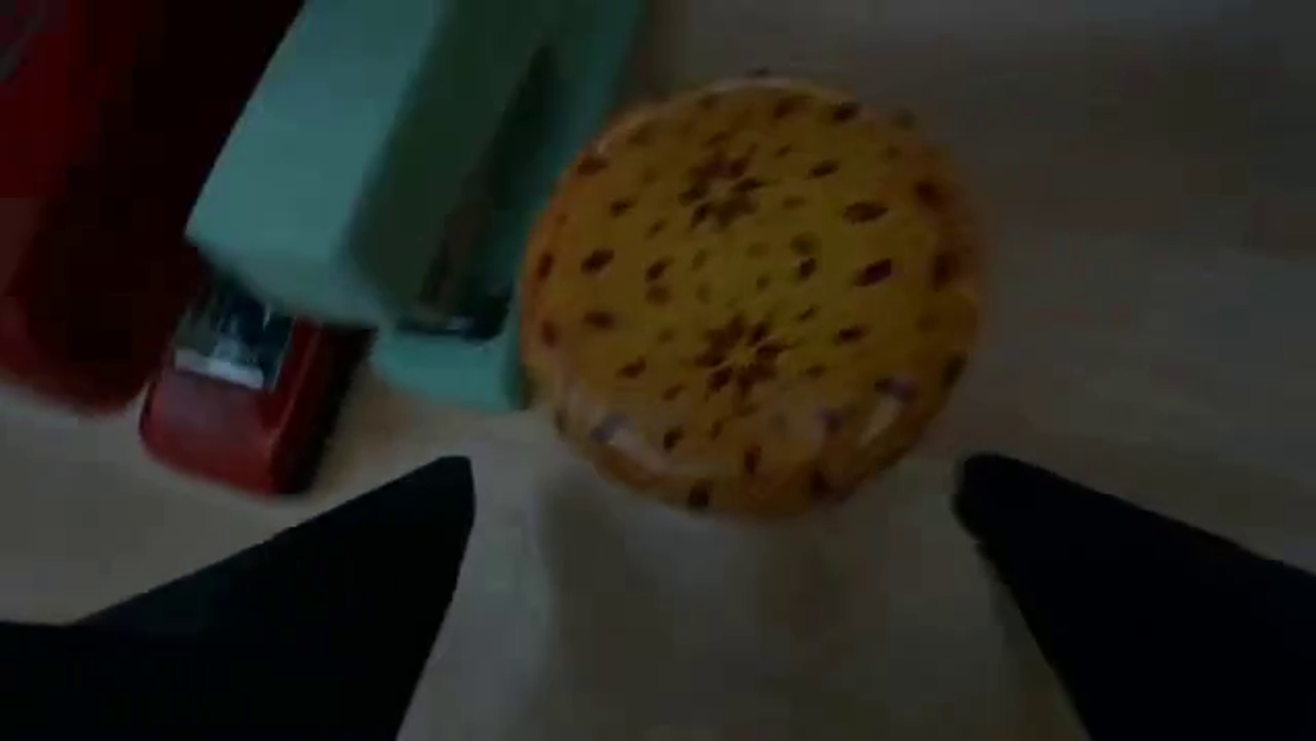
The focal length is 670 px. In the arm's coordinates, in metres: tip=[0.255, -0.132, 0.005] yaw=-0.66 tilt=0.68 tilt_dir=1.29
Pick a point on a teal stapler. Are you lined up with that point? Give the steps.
Teal stapler: pixel (412, 186)
Spot straight below the gripper: (724, 487)
Offset right in the picture: about -0.040 m
Offset up in the picture: about 0.041 m
Picture right, in the arm's axes = (cos(yaw), sin(yaw)) = (cos(-0.66), sin(-0.66)) = (0.790, -0.613)
Picture up, in the arm's axes = (-sin(yaw), cos(yaw)) = (0.613, 0.790)
Move = offset right * picture right + offset up * picture up = -0.040 * (0.790, -0.613) + 0.041 * (0.613, 0.790) = (-0.006, 0.057) m
New position = tip + move = (0.255, -0.132) + (-0.006, 0.057) = (0.249, -0.075) m
Distance to move = sqrt((-0.006)^2 + 0.057^2) = 0.057 m
Lined up (within 0.02 m)? 0.057 >= 0.02, so no
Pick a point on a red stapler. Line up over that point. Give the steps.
Red stapler: pixel (124, 227)
Spot straight below the gripper: (724, 487)
Offset right in the picture: about -0.088 m
Offset up in the picture: about 0.038 m
Picture right, in the arm's axes = (cos(yaw), sin(yaw)) = (cos(-0.66), sin(-0.66)) = (0.790, -0.613)
Picture up, in the arm's axes = (-sin(yaw), cos(yaw)) = (0.613, 0.790)
Move = offset right * picture right + offset up * picture up = -0.088 * (0.790, -0.613) + 0.038 * (0.613, 0.790) = (-0.046, 0.084) m
New position = tip + move = (0.255, -0.132) + (-0.046, 0.084) = (0.209, -0.048) m
Distance to move = sqrt((-0.046)^2 + 0.084^2) = 0.096 m
Lined up before moving (within 0.02 m)? 0.096 >= 0.02, so no
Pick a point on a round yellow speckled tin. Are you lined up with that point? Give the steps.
Round yellow speckled tin: pixel (745, 289)
Spot straight below the gripper: (724, 487)
Offset right in the picture: about 0.008 m
Offset up in the picture: about 0.024 m
Picture right, in the arm's axes = (cos(yaw), sin(yaw)) = (cos(-0.66), sin(-0.66)) = (0.790, -0.613)
Picture up, in the arm's axes = (-sin(yaw), cos(yaw)) = (0.613, 0.790)
Move = offset right * picture right + offset up * picture up = 0.008 * (0.790, -0.613) + 0.024 * (0.613, 0.790) = (0.021, 0.014) m
New position = tip + move = (0.255, -0.132) + (0.021, 0.014) = (0.276, -0.118) m
Distance to move = sqrt(0.021^2 + 0.014^2) = 0.025 m
Lined up (within 0.02 m)? 0.025 >= 0.02, so no
